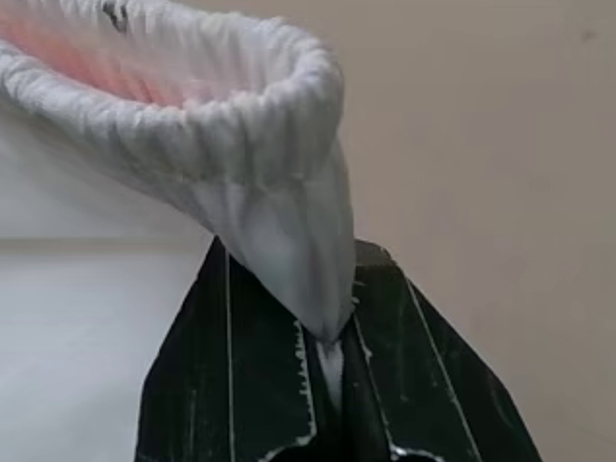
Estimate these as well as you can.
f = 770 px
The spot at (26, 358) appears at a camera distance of 15.4 cm.
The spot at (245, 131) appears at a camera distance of 6.0 cm.
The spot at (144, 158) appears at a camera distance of 6.6 cm.
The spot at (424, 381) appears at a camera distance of 6.5 cm.
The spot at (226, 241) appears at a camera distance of 7.0 cm.
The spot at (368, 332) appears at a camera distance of 6.7 cm.
